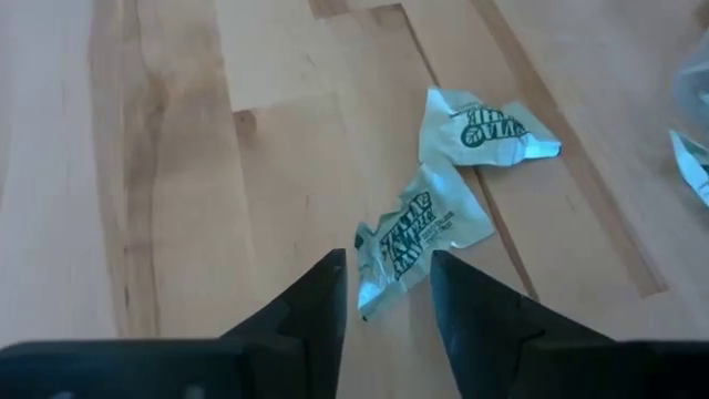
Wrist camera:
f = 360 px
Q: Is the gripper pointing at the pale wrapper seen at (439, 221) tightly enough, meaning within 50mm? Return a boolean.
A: true
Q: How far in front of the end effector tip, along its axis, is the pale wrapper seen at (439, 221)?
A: 18mm
